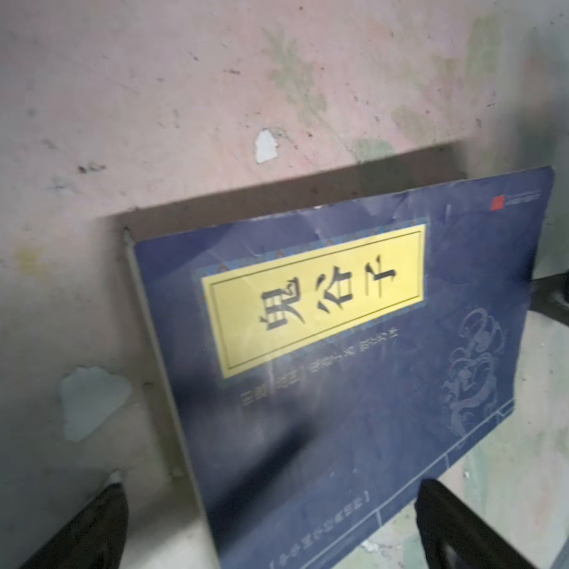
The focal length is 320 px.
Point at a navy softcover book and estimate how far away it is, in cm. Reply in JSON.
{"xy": [338, 318], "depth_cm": 10.9}
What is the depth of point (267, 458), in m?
0.101
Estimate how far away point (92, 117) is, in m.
0.093
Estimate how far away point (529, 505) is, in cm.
21.9
